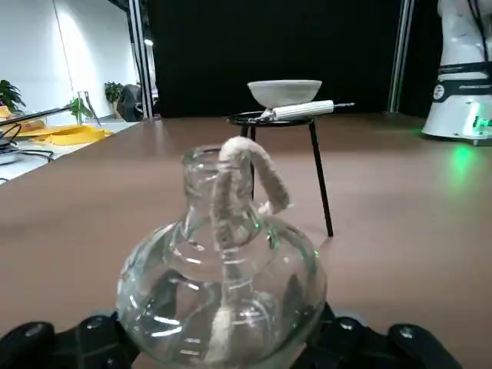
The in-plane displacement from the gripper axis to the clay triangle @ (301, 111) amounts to 0.05 metres right and 0.10 metres up.
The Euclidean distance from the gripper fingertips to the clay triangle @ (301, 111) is 0.16 metres.
